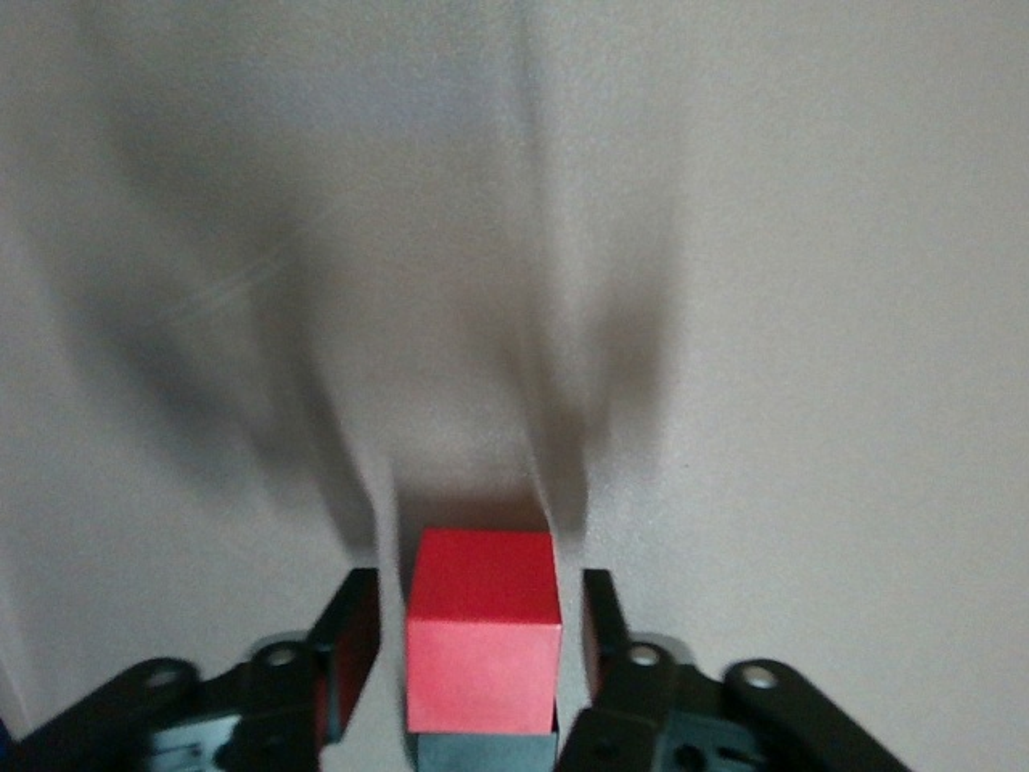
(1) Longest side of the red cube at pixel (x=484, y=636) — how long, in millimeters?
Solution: 46
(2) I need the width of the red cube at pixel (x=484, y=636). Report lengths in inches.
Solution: 1.2
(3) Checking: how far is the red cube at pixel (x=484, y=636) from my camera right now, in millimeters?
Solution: 127
